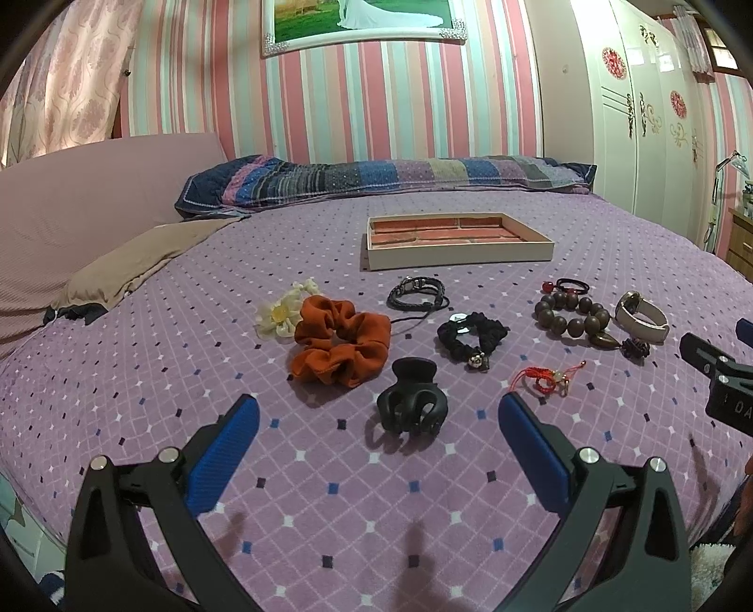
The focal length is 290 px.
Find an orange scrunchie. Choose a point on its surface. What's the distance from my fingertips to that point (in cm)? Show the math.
Where the fingertips would meet: pixel (376, 384), depth ~ 13.1 cm
Orange scrunchie: pixel (351, 362), depth ~ 21.5 cm
Forward = object depth - fingertip depth = 21.5 - 13.1 = 8.4 cm
Right of the fingertips ~ -1.9 cm
Down from the fingertips ~ 0.5 cm
Distance = sqrt(forward**2 + right**2 + down**2) = sqrt(8.4**2 + (-1.9)**2 + 0.5**2) = 8.6 cm
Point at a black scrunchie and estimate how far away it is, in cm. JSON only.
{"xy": [490, 330], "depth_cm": 26.7}
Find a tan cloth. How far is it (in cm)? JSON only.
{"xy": [171, 243], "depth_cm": 74.8}
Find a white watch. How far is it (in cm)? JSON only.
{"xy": [626, 313], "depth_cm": 25.0}
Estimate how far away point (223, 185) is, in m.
1.247
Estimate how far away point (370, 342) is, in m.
0.239
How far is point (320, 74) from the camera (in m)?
1.404
